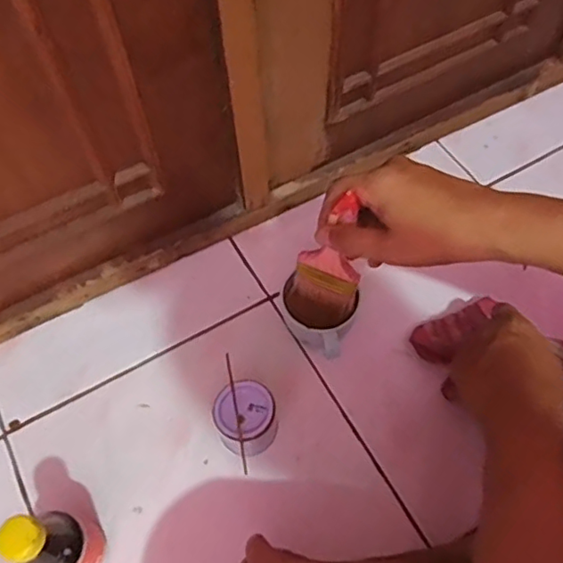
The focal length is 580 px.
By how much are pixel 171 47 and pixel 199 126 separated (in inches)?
3.71

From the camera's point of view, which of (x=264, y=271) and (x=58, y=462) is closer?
(x=58, y=462)

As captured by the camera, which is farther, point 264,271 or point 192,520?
point 264,271

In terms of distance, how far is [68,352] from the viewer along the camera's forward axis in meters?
0.60

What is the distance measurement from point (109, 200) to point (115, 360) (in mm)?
168

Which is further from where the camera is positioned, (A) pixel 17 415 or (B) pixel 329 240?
(A) pixel 17 415

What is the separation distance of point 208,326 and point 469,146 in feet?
1.32

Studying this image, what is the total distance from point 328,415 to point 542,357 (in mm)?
207

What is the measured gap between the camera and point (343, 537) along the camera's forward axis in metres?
0.52

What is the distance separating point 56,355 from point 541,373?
465mm

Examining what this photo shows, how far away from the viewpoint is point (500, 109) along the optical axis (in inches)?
29.32

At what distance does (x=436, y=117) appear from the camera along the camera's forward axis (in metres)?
0.70

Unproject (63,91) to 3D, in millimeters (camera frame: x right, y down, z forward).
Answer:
(-165, -144, 435)

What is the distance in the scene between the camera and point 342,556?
1.674 feet

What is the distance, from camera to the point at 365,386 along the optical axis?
584mm

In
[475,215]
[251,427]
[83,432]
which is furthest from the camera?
[83,432]

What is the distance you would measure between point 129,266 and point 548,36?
1.899 ft

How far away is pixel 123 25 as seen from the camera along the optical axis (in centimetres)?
41.8

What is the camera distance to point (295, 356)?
59.1 cm

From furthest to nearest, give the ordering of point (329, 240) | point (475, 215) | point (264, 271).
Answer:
1. point (264, 271)
2. point (329, 240)
3. point (475, 215)

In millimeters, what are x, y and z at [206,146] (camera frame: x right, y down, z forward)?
(-75, -134, 570)

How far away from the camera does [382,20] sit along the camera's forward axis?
549 millimetres

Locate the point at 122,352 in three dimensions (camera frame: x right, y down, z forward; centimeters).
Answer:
(-16.7, 7.4, 60.2)
